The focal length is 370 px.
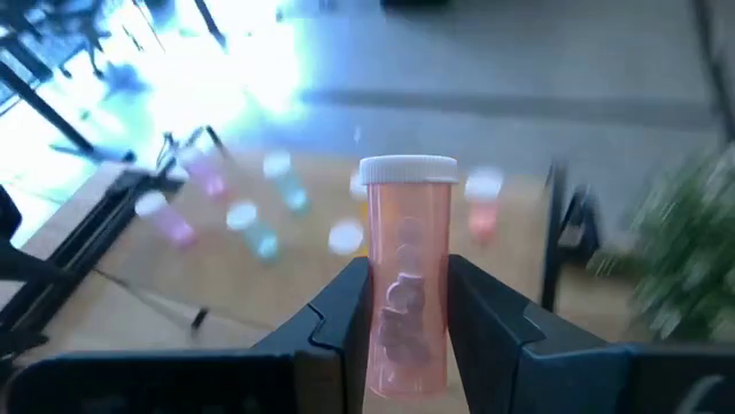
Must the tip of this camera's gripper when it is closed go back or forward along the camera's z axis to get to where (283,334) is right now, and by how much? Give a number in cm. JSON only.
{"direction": "back", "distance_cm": 4.7}

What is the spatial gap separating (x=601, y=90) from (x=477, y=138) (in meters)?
0.69

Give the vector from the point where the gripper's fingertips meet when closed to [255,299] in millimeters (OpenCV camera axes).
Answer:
(-117, 63, 220)

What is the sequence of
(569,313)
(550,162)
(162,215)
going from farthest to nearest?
1. (550,162)
2. (569,313)
3. (162,215)

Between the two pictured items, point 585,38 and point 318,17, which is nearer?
point 585,38

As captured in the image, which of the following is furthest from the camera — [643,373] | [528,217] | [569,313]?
[569,313]

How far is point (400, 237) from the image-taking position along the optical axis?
0.10 meters

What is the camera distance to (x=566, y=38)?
212.0 cm

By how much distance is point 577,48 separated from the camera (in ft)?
6.72

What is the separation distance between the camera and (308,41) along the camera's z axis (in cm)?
258.9

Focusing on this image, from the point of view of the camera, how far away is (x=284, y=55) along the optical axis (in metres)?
2.53

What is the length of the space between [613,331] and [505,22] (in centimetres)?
237.2

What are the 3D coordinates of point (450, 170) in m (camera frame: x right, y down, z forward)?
(0.020, -0.010, 0.097)

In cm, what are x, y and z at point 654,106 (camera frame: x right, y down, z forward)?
(128.8, -46.5, 170.1)

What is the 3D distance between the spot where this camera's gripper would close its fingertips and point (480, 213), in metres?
0.20

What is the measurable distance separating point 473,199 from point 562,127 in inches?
66.15

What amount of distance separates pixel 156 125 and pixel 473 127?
6.288 ft

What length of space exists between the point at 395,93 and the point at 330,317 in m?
2.10

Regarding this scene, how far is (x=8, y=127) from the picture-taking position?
2658 millimetres

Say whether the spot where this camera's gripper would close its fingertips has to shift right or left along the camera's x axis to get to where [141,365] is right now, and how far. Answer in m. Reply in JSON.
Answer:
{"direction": "left", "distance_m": 0.032}

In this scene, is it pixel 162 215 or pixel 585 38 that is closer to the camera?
pixel 162 215

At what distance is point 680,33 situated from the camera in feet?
6.49

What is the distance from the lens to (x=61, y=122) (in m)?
2.12

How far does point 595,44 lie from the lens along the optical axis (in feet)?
6.73

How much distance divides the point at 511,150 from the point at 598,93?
22.95 inches

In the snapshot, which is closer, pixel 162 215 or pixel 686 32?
pixel 162 215

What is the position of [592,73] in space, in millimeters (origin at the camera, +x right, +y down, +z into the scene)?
(1124, -695, 1914)
